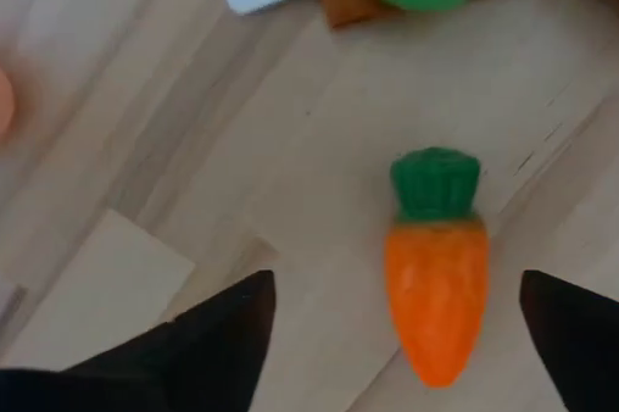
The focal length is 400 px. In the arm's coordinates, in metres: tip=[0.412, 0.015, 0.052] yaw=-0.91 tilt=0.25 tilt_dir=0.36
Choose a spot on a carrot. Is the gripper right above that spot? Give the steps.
Carrot: pixel (436, 239)
Spot straight below the gripper: (384, 263)
Gap right in the image ≈ 0.017 m
Gap up in the image ≈ 0.011 m
Image right, in the arm's axes = (cos(yaw), sin(yaw)) = (cos(-0.91), sin(-0.91)) = (0.614, -0.790)
Image up, in the arm's axes = (-sin(yaw), cos(yaw)) = (0.790, 0.614)
Move = gap right × image right + gap up × image up = 0.017 × (0.614, -0.790) + 0.011 × (0.790, 0.614) = (0.019, -0.007) m
Target = tip + move = (0.412, 0.015) + (0.019, -0.007) = (0.431, 0.008) m
Length of the move = √(0.019² + (-0.007)²) = 0.02025 m
Lined up (within 0.02 m)? 0.02025 ≥ 0.02, so no
